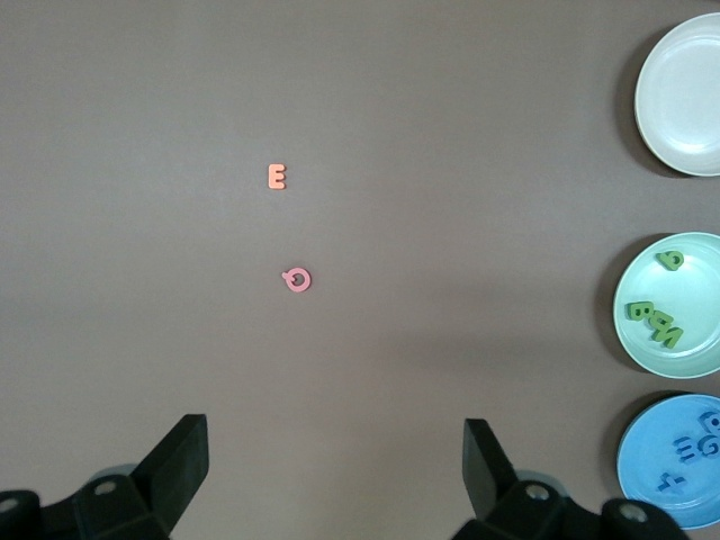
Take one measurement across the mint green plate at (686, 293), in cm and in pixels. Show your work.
True span: about 18.8 cm
Opposite edges: (666, 237), (666, 376)
Span in the image = 376 - 237 = 139 px
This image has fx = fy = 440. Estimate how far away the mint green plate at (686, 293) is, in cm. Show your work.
Depth = focal length * true span / span in the image = 440 * 18.8 / 139 = 59.5 cm
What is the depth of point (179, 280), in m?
0.596
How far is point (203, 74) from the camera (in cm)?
56.5
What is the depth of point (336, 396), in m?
0.613
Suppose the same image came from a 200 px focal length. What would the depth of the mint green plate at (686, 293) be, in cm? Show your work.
Depth = focal length * true span / span in the image = 200 * 18.8 / 139 = 27.1 cm
